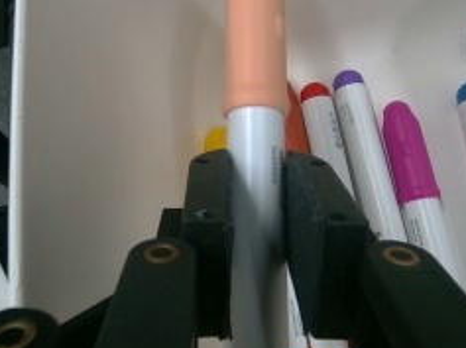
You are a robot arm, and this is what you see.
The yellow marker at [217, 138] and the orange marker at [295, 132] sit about 0.038 m from each other.
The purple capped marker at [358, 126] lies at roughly 0.194 m from the camera.
